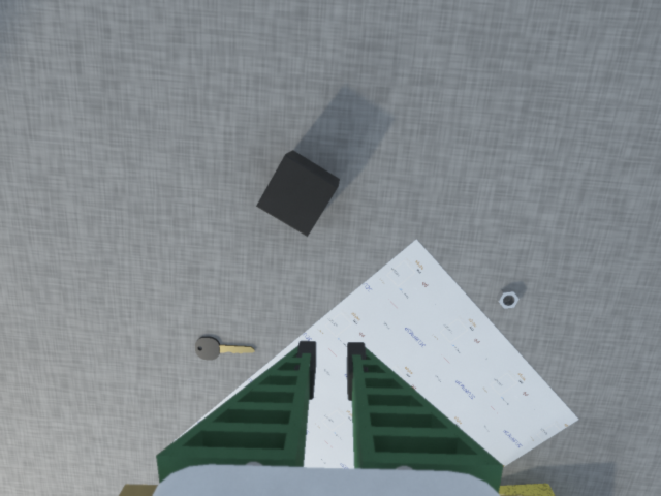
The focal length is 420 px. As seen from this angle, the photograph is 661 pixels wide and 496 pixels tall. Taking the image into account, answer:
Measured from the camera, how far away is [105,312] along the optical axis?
1.126ft

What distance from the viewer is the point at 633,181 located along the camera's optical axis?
0.294m

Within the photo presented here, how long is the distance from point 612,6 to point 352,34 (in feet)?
0.535

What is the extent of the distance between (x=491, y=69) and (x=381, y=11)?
0.265ft

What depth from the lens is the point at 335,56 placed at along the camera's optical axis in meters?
0.280

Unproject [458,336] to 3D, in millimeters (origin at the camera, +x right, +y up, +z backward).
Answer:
(101, -70, -334)

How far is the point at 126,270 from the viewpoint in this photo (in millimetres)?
331

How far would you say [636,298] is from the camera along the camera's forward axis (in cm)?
31.9

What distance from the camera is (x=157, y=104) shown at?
294mm

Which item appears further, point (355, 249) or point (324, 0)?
point (355, 249)

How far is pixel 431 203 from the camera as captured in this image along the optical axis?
30.5 centimetres

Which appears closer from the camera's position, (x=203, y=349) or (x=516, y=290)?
(x=516, y=290)

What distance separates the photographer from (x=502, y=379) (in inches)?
13.54

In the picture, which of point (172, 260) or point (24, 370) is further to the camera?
point (24, 370)

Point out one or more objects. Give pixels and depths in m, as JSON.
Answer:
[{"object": "key", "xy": [217, 348], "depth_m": 0.345}, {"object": "cube", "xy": [298, 192], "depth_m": 0.268}, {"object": "nut", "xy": [508, 303], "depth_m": 0.321}]

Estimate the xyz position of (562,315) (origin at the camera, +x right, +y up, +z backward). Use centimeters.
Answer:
(17.9, -5.2, -32.6)

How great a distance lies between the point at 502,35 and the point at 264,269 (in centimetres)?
22.9

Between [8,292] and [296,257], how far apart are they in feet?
0.780
